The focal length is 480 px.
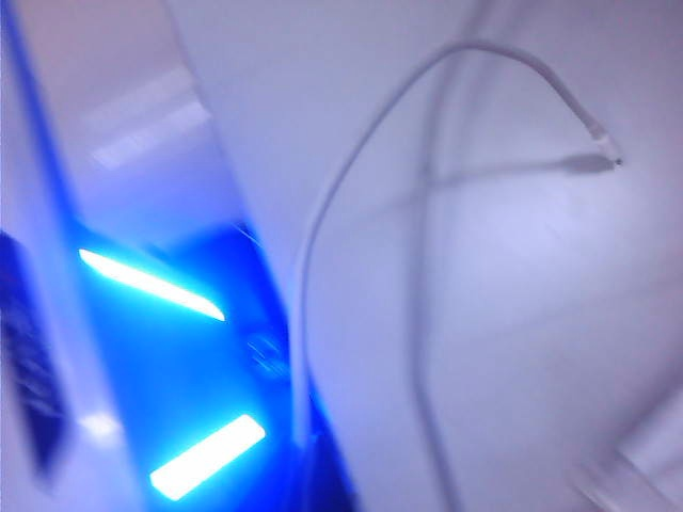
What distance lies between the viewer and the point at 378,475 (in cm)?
23.5

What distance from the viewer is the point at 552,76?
0.832ft

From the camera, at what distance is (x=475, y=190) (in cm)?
25.0

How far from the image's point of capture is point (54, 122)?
288mm

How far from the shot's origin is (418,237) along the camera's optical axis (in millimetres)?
250

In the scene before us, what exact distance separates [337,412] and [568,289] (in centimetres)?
12.8

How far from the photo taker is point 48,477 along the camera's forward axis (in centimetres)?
24.9

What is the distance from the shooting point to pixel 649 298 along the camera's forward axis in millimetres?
229

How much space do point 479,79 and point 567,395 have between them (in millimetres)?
165

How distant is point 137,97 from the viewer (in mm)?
284

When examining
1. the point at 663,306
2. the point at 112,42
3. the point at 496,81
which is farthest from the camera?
the point at 112,42

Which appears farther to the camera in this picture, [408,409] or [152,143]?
[152,143]

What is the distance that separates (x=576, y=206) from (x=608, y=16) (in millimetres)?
104

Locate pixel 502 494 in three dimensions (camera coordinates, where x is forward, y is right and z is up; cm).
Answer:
(22.4, 7.1, -11.0)

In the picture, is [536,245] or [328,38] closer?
[536,245]

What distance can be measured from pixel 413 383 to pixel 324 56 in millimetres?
183

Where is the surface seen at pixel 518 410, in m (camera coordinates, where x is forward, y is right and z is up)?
(0.230, 0.080, -0.073)

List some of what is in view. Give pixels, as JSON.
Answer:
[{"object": "thin white Type-C charging cable", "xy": [306, 251]}]
